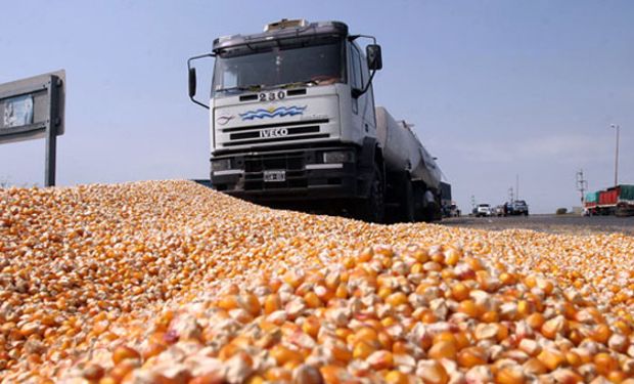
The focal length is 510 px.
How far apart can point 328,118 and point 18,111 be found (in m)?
7.92

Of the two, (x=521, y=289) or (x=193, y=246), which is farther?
(x=193, y=246)

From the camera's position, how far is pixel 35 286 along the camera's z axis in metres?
3.60

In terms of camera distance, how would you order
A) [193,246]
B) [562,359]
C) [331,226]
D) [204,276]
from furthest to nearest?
[331,226] → [193,246] → [204,276] → [562,359]

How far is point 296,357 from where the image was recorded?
156 centimetres

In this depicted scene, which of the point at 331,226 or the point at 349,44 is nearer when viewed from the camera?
the point at 331,226

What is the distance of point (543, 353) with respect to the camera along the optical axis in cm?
187

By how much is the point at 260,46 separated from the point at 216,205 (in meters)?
2.71

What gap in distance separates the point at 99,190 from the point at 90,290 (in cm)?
476

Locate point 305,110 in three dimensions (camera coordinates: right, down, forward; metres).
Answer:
(-0.19, -1.29, 8.10)

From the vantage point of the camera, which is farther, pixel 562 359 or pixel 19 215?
pixel 19 215

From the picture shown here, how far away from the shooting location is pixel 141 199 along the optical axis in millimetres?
7805

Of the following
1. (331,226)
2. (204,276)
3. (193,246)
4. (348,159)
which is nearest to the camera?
(204,276)

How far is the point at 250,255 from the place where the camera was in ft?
12.8

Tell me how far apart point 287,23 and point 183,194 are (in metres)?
3.40

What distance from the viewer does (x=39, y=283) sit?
12.0ft

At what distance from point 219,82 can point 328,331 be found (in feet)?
24.1

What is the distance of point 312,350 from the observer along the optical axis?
166cm

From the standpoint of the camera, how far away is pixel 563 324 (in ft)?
6.86

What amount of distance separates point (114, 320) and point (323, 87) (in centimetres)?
571

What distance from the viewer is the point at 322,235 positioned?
4.64 metres

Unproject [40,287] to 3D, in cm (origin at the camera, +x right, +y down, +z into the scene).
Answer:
(-194, 67, 359)

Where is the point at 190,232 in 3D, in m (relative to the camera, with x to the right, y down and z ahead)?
(-1.22, 0.40, 4.96)
